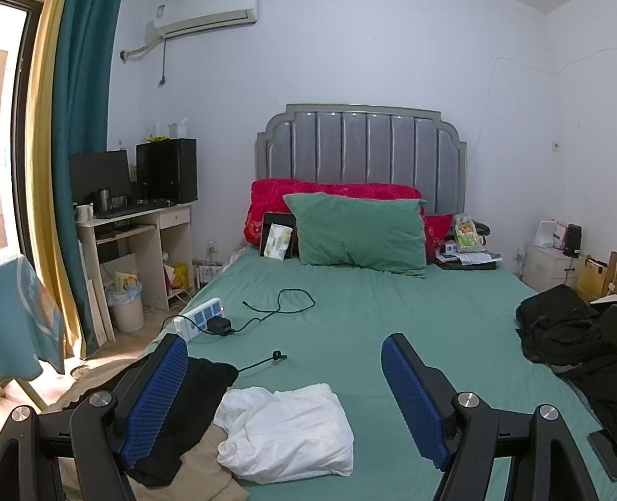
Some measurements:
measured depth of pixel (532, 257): 199.4 centimeters
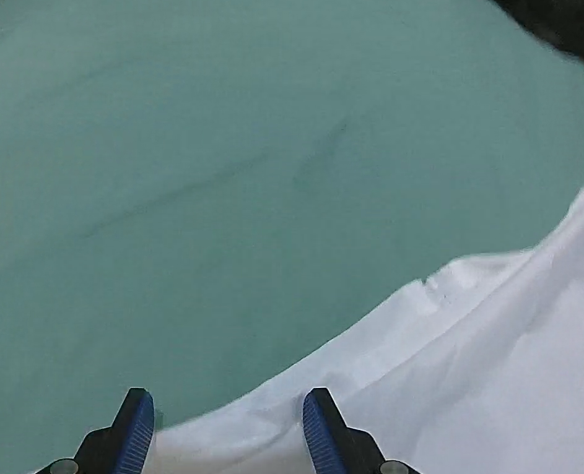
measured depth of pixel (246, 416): 11.9 centimeters
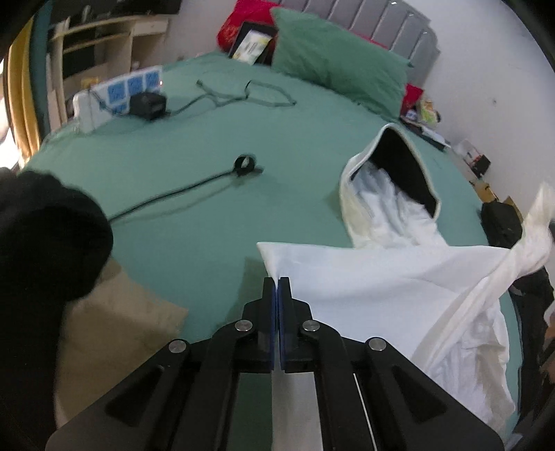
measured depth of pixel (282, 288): 11.0 centimeters
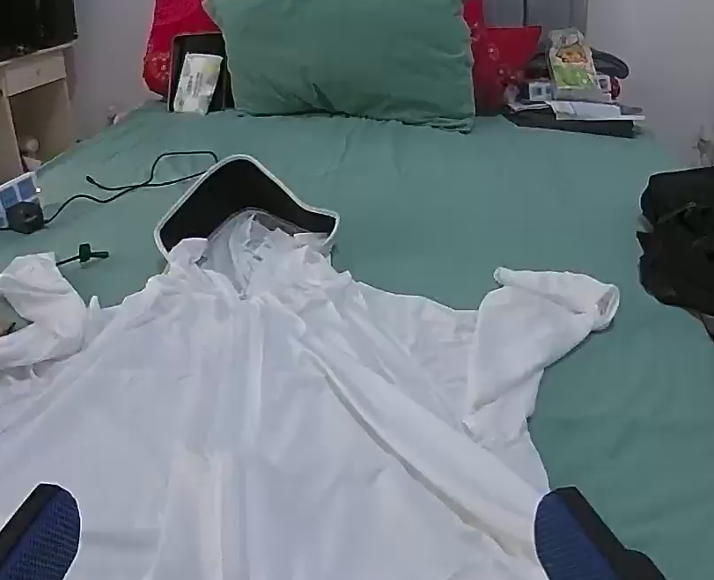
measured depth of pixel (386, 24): 119.3 centimeters
